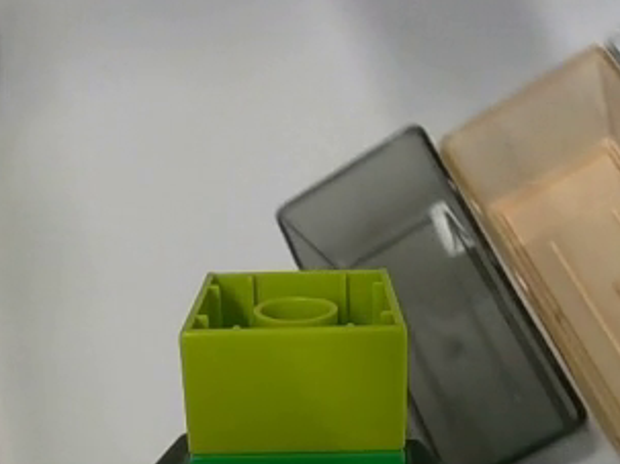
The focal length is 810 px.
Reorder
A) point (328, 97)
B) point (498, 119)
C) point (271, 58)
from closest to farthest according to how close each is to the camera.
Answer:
point (498, 119) < point (328, 97) < point (271, 58)

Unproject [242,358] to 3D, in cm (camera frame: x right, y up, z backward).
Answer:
(-0.9, -1.8, -11.1)

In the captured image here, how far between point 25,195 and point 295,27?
221 millimetres

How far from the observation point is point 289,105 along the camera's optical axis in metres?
0.50

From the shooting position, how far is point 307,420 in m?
0.11

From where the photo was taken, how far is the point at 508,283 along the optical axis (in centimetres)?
34.7

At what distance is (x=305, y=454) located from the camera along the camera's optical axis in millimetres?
113

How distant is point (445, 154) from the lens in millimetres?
365

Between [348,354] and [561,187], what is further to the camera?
[561,187]

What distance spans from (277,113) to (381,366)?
1.327ft

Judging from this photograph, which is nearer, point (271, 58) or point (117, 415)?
point (117, 415)

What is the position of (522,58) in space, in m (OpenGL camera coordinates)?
(0.114, 0.092, -0.446)

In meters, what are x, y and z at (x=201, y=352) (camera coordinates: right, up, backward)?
(-0.015, -0.017, -0.110)

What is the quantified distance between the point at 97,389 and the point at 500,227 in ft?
0.82

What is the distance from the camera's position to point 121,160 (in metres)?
0.55

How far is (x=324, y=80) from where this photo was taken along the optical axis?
1.637ft

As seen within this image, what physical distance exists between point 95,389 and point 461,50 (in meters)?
0.29

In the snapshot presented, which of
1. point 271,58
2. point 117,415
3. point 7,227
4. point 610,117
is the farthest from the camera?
point 7,227

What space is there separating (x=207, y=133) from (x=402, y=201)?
0.531ft

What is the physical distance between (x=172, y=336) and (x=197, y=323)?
1.165ft

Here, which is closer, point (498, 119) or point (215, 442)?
point (215, 442)

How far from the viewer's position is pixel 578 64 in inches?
13.98

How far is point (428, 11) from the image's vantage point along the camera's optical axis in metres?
0.49
